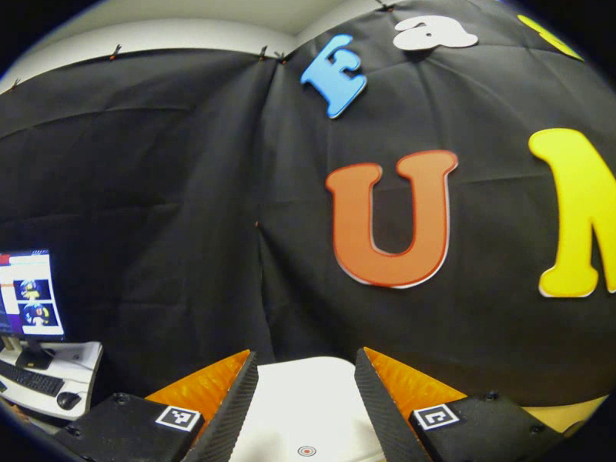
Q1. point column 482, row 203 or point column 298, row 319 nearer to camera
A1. point column 482, row 203

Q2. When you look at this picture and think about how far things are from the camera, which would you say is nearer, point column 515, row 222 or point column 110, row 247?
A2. point column 515, row 222

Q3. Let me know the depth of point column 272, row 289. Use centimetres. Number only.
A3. 71.1

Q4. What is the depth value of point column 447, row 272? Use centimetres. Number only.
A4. 36.6

